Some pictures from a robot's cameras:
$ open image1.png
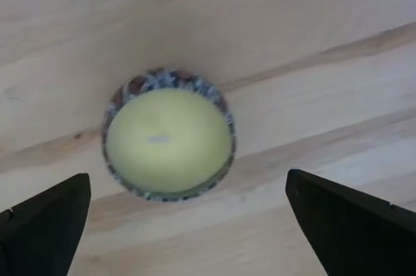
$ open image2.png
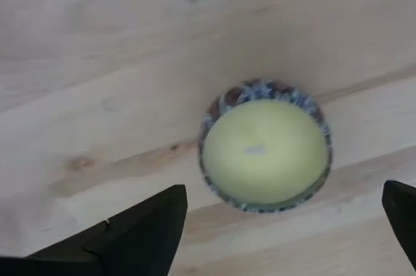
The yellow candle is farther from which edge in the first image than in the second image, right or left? right
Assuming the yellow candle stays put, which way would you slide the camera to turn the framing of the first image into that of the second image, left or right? left
